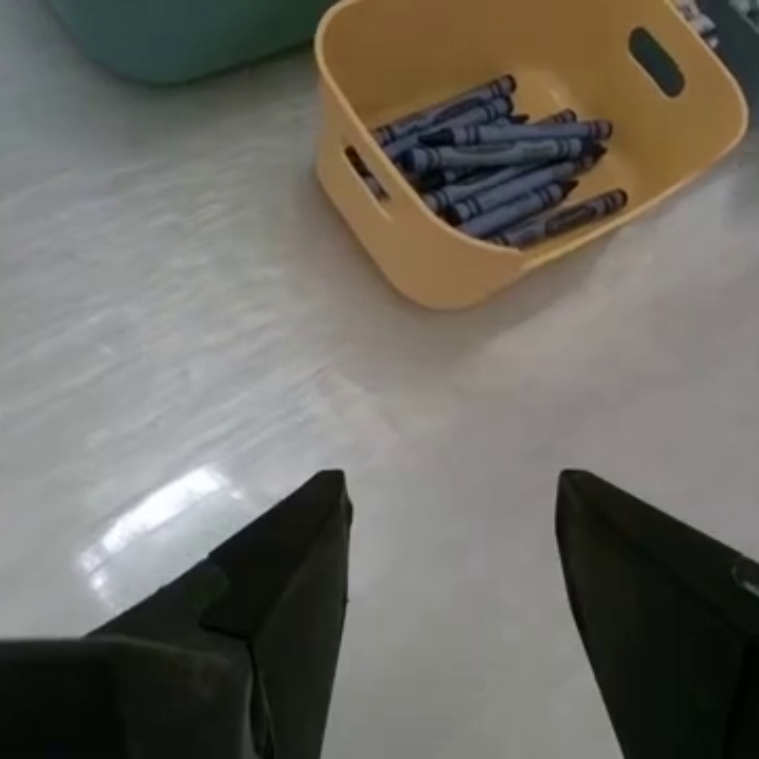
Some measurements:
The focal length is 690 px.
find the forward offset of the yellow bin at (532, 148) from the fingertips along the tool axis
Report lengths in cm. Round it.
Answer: ~20 cm.
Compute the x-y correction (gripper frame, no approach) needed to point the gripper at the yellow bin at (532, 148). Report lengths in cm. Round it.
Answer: 5 cm to the right; 5 cm up.
